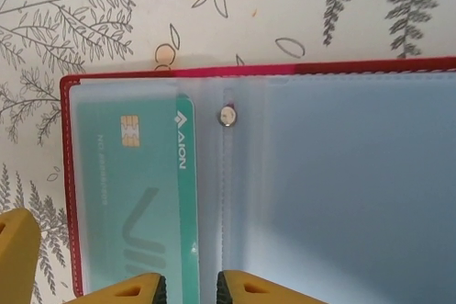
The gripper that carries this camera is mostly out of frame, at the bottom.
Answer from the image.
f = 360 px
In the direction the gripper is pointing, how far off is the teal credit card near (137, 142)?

Something like 5 cm.

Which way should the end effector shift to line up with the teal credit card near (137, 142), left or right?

Left, no doubt.

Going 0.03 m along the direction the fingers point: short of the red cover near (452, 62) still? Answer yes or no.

No.

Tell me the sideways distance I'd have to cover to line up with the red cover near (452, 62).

Roughly 6 cm to the right.

